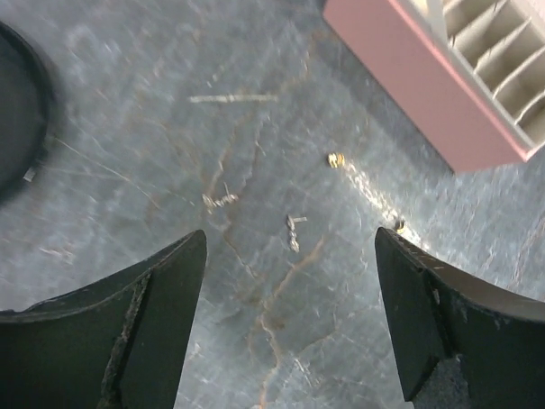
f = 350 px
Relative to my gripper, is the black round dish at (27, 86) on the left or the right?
left
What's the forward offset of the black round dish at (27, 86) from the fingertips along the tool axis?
roughly 13.7cm
